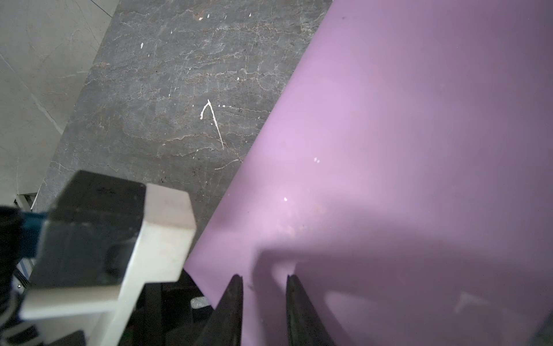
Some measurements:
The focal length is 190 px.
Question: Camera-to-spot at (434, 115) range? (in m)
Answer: 0.077

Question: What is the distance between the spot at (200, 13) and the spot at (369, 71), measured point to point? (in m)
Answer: 0.294

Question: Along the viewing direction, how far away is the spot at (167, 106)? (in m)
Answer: 0.278

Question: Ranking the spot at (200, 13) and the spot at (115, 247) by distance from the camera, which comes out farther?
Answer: spot at (200, 13)

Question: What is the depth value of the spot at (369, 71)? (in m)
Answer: 0.088

